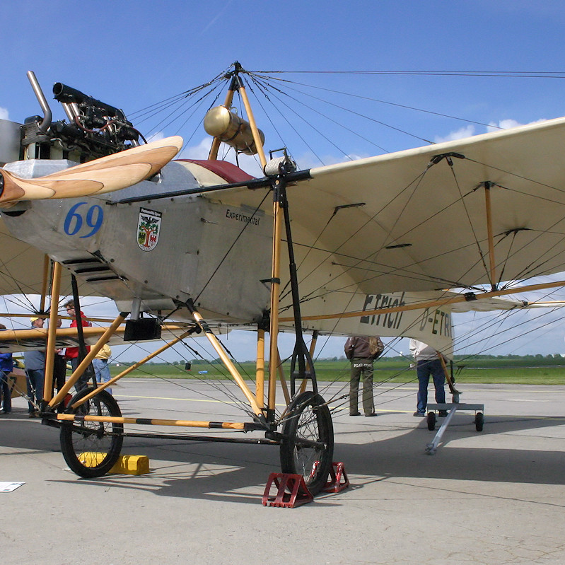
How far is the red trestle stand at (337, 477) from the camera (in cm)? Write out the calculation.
Edges: (335, 461), (335, 493)
Physical span ≈ 31.0 cm
Span in the image = 493 - 461 = 32 px
Focal length ≈ 610 px
Depth = focal length · physical span / span in the image = 610 · 31.0 / 32 = 590.9 cm
